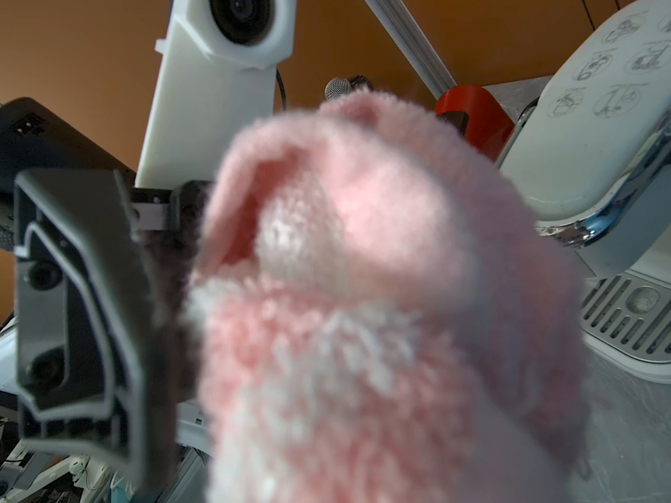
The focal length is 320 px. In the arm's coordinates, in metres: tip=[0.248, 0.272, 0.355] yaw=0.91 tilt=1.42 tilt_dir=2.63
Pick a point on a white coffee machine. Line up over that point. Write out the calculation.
White coffee machine: pixel (651, 105)
Where the gripper would land: (326, 420)
Offset right in the image ≈ 0.159 m
Offset up in the image ≈ 0.145 m
Image right, in the arm's axes = (cos(yaw), sin(yaw)) = (cos(0.91), sin(0.91)) = (0.614, 0.790)
Image up, in the arm's axes = (-sin(yaw), cos(yaw)) = (-0.790, 0.614)
Move = offset right × image right + offset up × image up = 0.159 × (0.614, 0.790) + 0.145 × (-0.790, 0.614) = (-0.017, 0.215) m
New position = tip + move = (0.248, 0.272) + (-0.017, 0.215) = (0.231, 0.487) m
Distance to move = √((-0.017)² + 0.215²) = 0.216 m
Lined up before moving (within 0.02 m)? 0.216 ≥ 0.02, so no
